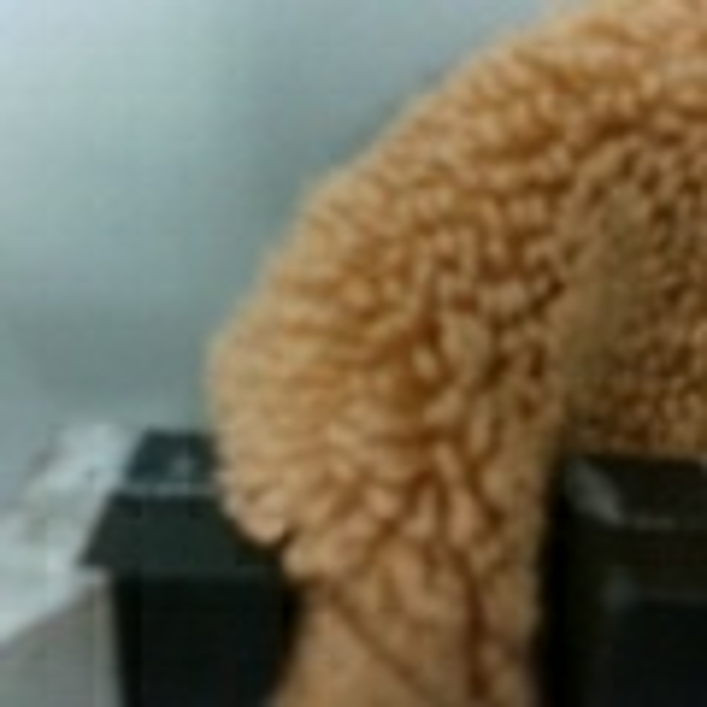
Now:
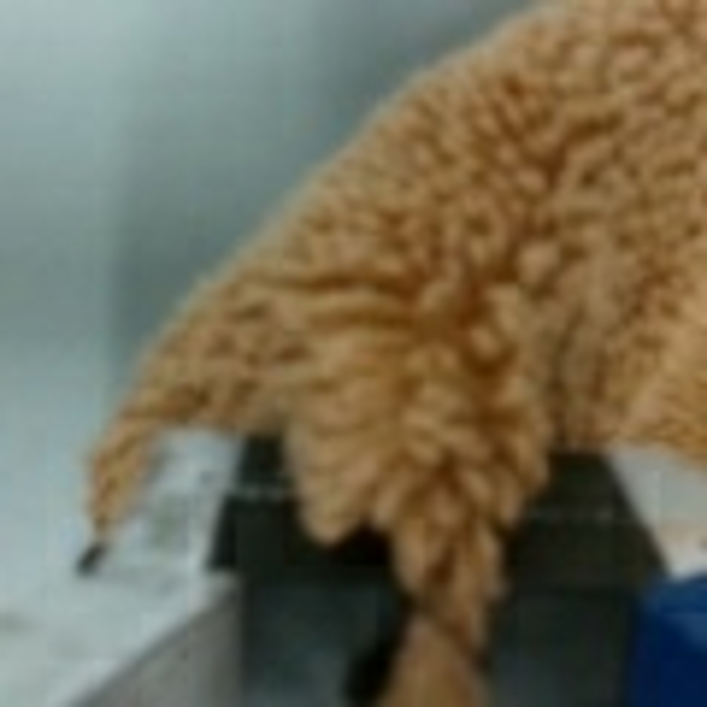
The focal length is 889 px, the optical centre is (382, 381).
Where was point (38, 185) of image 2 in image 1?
[178, 270]
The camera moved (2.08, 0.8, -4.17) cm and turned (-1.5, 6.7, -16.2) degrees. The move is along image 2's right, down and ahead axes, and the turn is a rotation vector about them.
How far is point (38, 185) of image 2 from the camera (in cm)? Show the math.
Match in image 1: (178, 270)
Lens distortion: small
With the camera's turn undone = (178, 270) rotated by (1.5, -6.7, 16.2) degrees = (110, 173)
Parallax in x = 110 - 38 = 72 px
Pixels from centre = 110 - 382 = -272 px
Depth = (focal length * move right - pixels from centre * move ahead) / parallax = (889 * 2.08 - (-272) * (-4.17)) / 72 = (1849.12 - 1134.24) / 72 = 714.88 / 72 = 9.9 cm
